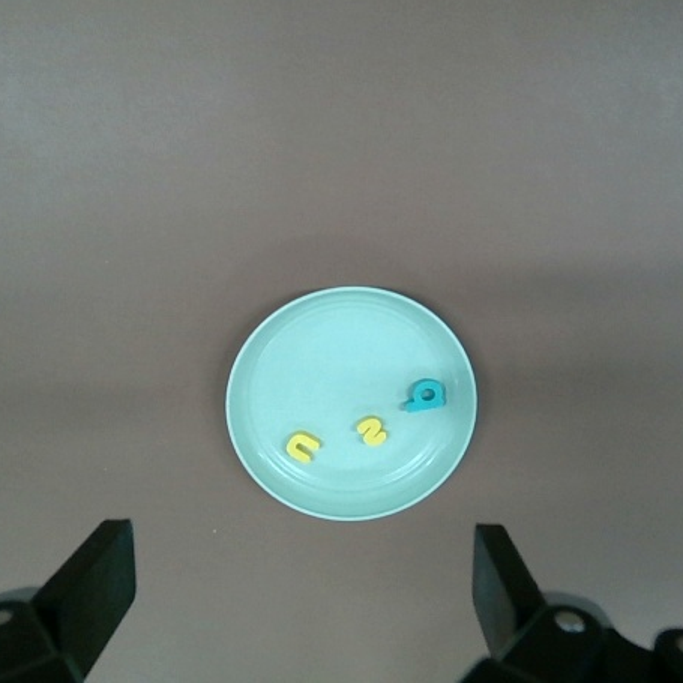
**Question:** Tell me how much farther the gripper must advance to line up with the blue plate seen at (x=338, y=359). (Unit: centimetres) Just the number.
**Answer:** 30.8

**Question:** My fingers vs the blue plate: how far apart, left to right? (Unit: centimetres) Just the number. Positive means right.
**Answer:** 0.6

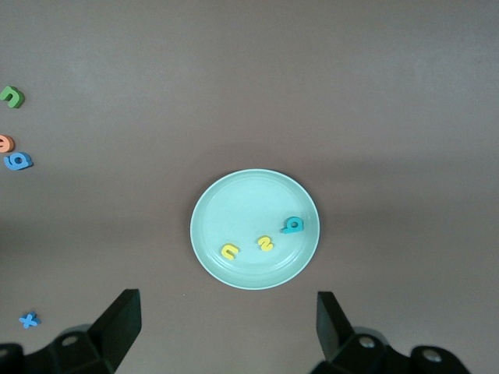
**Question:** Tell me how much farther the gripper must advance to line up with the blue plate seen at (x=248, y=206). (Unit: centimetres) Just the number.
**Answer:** 31.1

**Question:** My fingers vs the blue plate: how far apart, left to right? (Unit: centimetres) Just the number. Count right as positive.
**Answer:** 0.9

